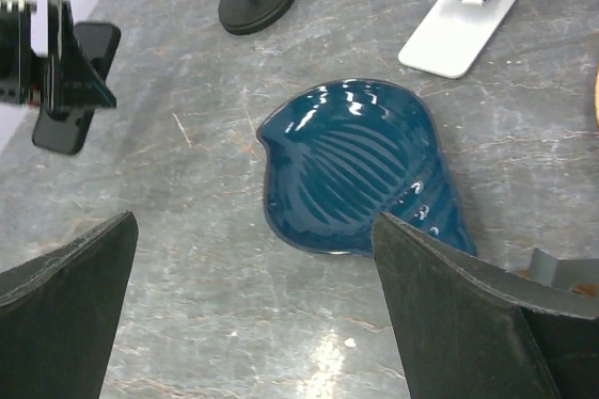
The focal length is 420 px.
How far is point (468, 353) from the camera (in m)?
0.084
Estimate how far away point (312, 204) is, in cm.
36.0
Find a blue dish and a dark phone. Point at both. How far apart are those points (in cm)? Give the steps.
Blue dish: pixel (351, 145), depth ≈ 36.9 cm
Dark phone: pixel (58, 132), depth ≈ 43.7 cm
Gap across the image ≈ 29.3 cm
Depth gap = 43.7 - 36.9 = 6.8 cm
Distance = sqrt(gap across the image^2 + depth gap^2) = sqrt(29.3^2 + 6.8^2) = 30.1 cm
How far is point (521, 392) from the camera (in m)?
0.068
